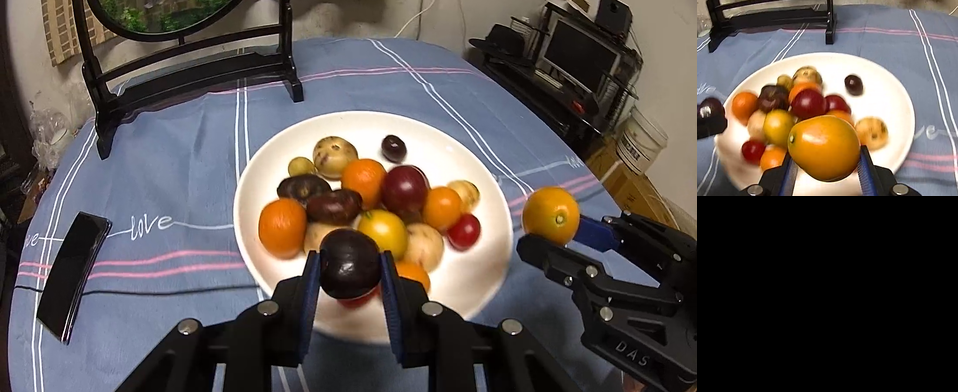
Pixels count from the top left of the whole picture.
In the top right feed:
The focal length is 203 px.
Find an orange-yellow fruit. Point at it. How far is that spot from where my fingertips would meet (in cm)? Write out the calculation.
Where the fingertips would meet: at (830, 156), depth ~ 12.9 cm
Orange-yellow fruit: at (823, 147), depth ~ 9.5 cm
Forward = object depth - fingertip depth = 9.5 - 12.9 = -3.4 cm
Right of the fingertips ~ -0.4 cm
Down from the fingertips ~ -1.4 cm
Distance = sqrt(forward**2 + right**2 + down**2) = sqrt((-3.4)**2 + (-0.4)**2 + (-1.4)**2) = 3.7 cm
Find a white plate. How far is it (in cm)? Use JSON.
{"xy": [897, 89], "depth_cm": 26.4}
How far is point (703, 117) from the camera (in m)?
0.142
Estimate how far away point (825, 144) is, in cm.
9.6
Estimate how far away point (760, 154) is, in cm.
20.8
